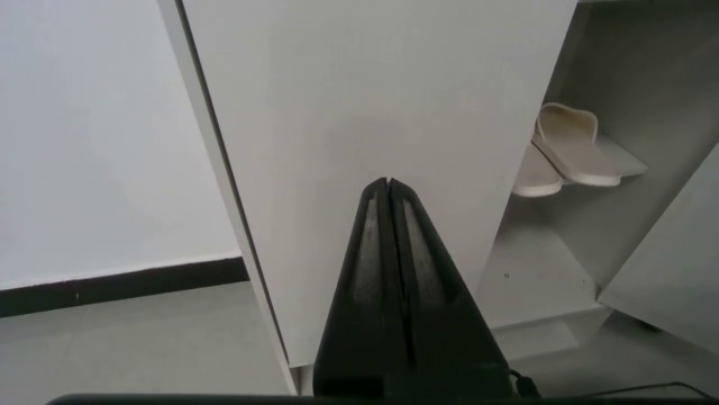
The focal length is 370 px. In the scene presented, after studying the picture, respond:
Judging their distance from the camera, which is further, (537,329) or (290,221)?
(537,329)

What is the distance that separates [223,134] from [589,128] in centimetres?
47.5

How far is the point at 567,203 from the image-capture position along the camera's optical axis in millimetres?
629

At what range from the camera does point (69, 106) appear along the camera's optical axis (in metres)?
0.485

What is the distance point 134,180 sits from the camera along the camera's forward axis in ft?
1.872

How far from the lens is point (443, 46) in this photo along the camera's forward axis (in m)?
0.230

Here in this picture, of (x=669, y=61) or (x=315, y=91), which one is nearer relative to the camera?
(x=315, y=91)

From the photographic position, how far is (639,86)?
0.465 m

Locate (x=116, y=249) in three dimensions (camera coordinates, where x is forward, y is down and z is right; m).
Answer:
(0.651, 0.073, -0.430)

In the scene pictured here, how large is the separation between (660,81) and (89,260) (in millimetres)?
904

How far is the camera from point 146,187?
0.583 m

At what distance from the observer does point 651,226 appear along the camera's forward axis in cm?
46.7

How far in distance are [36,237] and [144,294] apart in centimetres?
19.9

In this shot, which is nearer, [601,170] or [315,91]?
[315,91]

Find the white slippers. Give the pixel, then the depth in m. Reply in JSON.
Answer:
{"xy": [573, 146], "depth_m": 0.472}

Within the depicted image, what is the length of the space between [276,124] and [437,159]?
0.127 metres

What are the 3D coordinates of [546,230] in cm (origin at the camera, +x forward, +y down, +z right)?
(66.8, 4.0, 34.2)

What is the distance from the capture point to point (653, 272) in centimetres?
47.8
